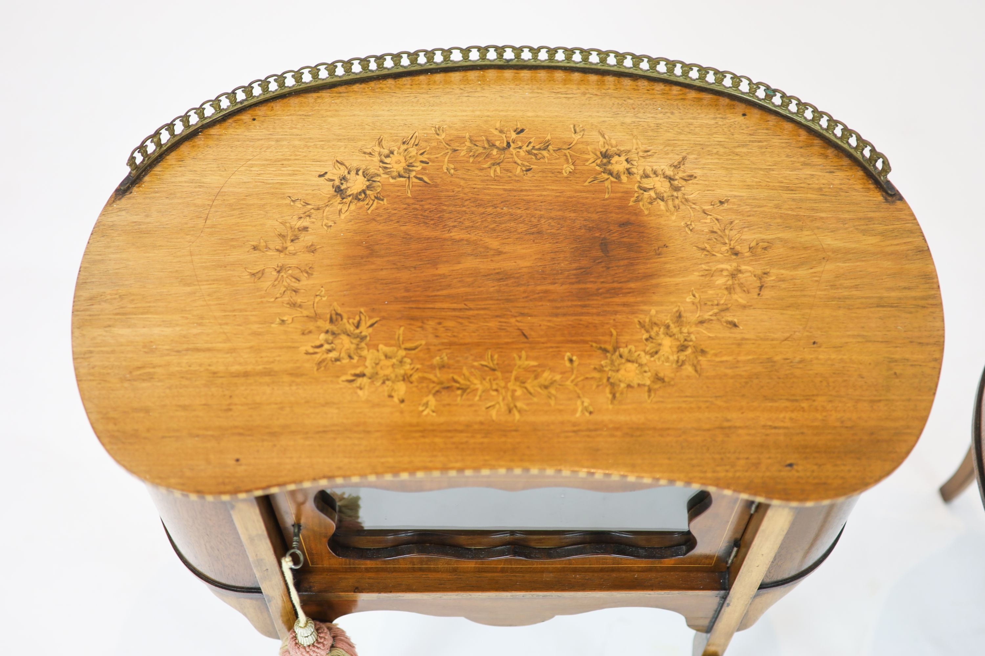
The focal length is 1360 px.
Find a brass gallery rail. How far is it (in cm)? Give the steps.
Position in the image: (509, 57)
Endpoints: (143, 140), (887, 163)
Apparent size = √((887 − 143)² + (163 − 140)²) = 744 px
True size ≈ 55.3 cm
Distance = focal length × true size ÷ apparent size = 1360 × 55.3 ÷ 744 = 101.1 cm
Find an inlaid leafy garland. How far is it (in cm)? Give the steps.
Position in the image: (522, 375)
Endpoints: (246, 273), (766, 280)
Apparent size = √((766 − 246)² + (280 − 273)²) = 520 px
True size ≈ 34.3 cm
Distance = focal length × true size ÷ apparent size = 1360 × 34.3 ÷ 520 = 89.7 cm
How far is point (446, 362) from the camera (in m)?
0.868
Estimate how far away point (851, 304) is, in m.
0.893
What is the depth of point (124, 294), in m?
0.894
